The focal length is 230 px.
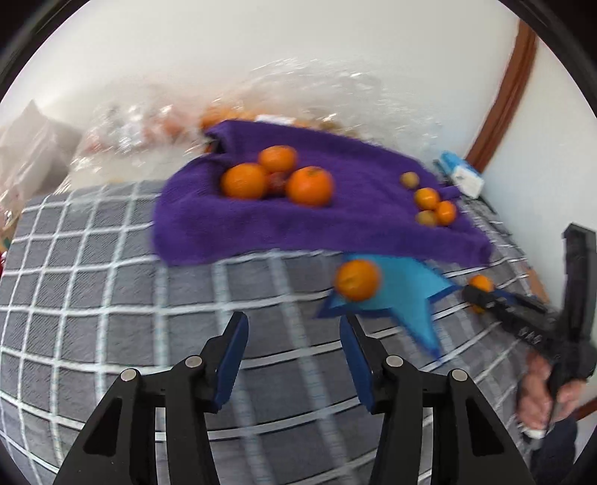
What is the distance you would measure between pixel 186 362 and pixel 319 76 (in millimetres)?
455

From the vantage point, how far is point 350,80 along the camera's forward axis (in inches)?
13.29

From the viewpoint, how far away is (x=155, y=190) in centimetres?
18.9

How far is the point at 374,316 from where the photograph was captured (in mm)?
162

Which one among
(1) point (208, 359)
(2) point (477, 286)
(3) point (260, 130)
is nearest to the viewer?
(1) point (208, 359)

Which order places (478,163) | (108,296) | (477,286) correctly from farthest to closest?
(478,163) > (477,286) > (108,296)

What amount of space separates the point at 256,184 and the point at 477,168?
730 mm

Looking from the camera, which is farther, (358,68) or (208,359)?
(358,68)

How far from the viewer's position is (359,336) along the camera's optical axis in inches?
3.60

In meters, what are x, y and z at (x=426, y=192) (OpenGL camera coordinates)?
(0.181, 0.091, -0.270)

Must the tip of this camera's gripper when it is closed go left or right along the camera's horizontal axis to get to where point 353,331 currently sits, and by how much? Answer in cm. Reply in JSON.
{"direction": "right", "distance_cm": 2.6}

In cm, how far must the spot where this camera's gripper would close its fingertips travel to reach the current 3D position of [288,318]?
1.6

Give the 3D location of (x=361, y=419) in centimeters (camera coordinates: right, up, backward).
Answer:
(3.9, -9.5, -10.7)

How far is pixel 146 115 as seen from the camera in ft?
0.667

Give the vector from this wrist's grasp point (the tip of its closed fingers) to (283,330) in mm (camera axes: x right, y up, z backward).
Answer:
(-7, -10, -9)

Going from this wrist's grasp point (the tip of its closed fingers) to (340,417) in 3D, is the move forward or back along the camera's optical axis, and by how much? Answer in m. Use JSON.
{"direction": "back", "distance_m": 0.023}

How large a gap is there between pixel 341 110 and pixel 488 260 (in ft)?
1.181

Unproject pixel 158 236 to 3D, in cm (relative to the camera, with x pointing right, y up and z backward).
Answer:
(-9.5, 1.6, -13.8)

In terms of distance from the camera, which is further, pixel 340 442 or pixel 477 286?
pixel 477 286

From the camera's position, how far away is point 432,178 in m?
0.313

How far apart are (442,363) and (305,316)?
0.389 ft

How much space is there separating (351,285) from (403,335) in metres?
0.060

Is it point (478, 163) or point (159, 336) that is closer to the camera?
point (159, 336)

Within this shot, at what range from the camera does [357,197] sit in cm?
25.6

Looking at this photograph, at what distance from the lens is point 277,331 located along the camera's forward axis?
0.453 ft

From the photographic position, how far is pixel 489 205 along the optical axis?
0.469 m

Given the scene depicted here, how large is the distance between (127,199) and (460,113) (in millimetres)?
750
